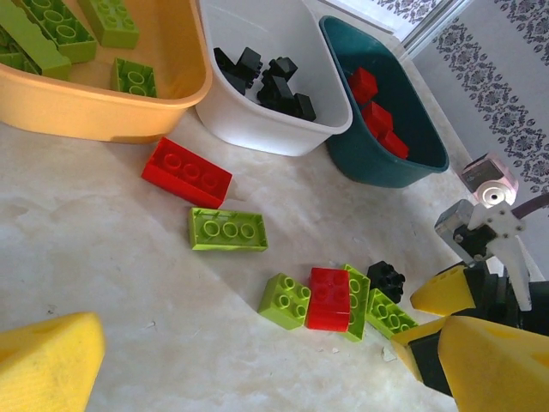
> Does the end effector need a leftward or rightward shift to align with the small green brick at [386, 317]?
right
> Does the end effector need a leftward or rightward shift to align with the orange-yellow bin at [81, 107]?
left
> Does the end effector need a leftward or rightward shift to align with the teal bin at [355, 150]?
right
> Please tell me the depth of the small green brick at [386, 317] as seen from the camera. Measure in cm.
around 30.8 cm
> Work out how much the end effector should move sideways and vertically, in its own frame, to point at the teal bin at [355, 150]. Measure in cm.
9.3 cm right and 3.5 cm down
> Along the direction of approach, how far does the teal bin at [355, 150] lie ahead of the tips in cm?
around 29.7 cm
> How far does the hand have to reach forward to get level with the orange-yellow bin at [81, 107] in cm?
around 14.8 cm
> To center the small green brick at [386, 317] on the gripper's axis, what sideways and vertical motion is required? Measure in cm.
10.6 cm right and 15.3 cm down
